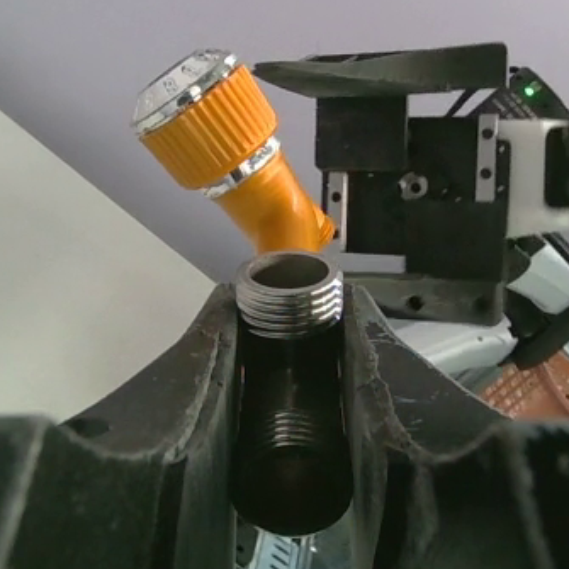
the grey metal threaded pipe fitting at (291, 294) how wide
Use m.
The width across the grey metal threaded pipe fitting at (291, 294) works out to 0.020 metres.
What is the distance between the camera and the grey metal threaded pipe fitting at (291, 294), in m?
The distance between the lens and the grey metal threaded pipe fitting at (291, 294) is 0.120 metres.
